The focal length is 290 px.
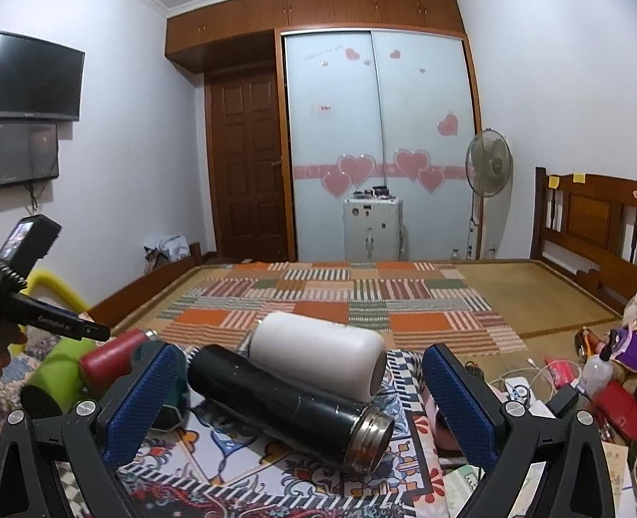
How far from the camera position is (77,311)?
45.17 inches

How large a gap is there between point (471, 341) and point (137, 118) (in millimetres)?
2331

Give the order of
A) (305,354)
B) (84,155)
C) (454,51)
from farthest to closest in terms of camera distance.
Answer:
(454,51)
(84,155)
(305,354)

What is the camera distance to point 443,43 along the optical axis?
1719mm

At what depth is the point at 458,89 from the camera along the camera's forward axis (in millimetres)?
1829

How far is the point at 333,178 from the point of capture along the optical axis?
2142 mm

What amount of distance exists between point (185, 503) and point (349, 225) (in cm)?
177.7

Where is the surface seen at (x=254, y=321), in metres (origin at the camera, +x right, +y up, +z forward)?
(-0.199, -0.195, 0.883)

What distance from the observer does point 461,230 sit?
2.139 m

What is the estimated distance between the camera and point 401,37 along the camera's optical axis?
5.740ft

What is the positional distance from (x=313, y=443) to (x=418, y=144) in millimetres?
2204

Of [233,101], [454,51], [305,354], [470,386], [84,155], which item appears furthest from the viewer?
[233,101]

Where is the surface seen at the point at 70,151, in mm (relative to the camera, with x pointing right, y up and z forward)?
(-1325, 599, 1068)

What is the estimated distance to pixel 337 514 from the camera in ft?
0.513

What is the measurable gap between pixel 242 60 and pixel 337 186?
5.381 ft

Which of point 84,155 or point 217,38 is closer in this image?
point 84,155

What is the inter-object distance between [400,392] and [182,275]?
125.8cm

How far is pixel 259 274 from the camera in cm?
131.0

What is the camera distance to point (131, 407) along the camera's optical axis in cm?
6.8

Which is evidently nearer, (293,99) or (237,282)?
(237,282)

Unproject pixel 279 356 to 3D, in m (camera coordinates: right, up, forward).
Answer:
(-0.038, -0.098, 0.280)

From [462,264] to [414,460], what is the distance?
4.257 feet

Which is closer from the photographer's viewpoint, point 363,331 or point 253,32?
point 363,331
